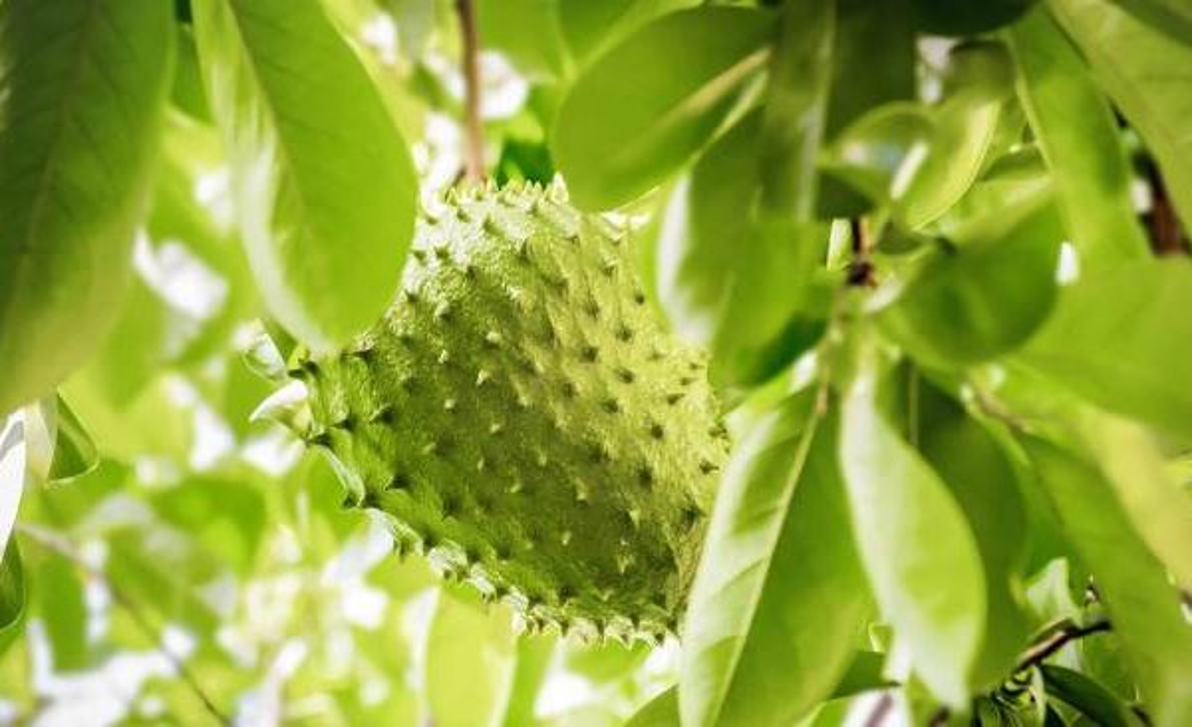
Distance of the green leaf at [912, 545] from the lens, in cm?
67.5 centimeters
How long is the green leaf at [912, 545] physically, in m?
0.099 meters
